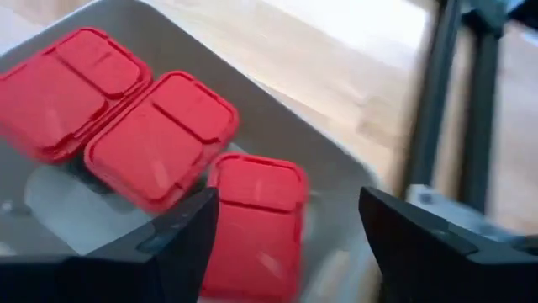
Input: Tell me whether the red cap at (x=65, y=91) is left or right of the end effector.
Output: Left
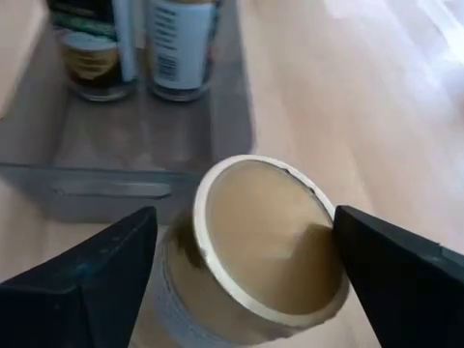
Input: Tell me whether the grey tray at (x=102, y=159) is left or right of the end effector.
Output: Left
